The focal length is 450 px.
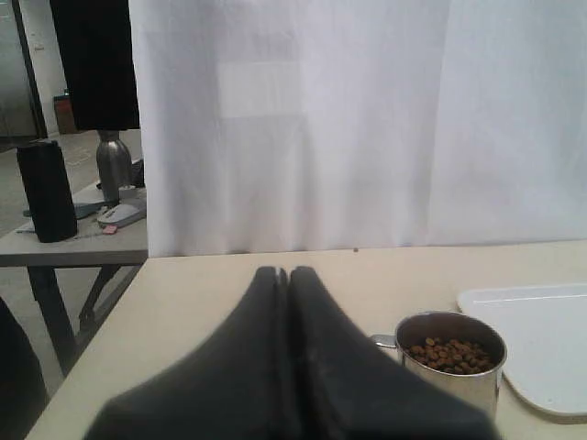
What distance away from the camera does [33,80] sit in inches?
137.21

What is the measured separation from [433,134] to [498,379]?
37.9cm

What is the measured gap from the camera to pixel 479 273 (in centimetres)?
61.0

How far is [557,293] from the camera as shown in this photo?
1.794 ft

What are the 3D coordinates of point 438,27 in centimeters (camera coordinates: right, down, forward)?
(19.1, -22.3, 59.2)

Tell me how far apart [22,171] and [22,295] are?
1087mm

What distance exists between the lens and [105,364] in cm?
46.6

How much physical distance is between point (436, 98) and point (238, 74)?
0.271 meters

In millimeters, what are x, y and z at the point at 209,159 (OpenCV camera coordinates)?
(-119, -57, 650)

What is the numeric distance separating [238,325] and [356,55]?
568mm

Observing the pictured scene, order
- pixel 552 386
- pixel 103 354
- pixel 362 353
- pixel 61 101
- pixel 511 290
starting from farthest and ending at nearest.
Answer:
pixel 61 101 → pixel 511 290 → pixel 103 354 → pixel 552 386 → pixel 362 353

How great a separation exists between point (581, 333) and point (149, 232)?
0.565 m

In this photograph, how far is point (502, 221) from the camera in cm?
68.5

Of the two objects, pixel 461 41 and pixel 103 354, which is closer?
pixel 103 354

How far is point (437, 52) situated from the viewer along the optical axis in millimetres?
602

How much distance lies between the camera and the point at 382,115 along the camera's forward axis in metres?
0.628

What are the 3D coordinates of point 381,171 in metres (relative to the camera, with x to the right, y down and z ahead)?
(0.129, -0.041, 0.656)

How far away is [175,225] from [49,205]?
355 mm

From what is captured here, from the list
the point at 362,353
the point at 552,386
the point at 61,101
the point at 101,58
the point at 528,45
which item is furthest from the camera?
the point at 61,101

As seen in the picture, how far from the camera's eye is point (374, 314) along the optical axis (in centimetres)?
52.7

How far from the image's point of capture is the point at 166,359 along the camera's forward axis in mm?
468

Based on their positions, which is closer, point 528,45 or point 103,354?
point 103,354
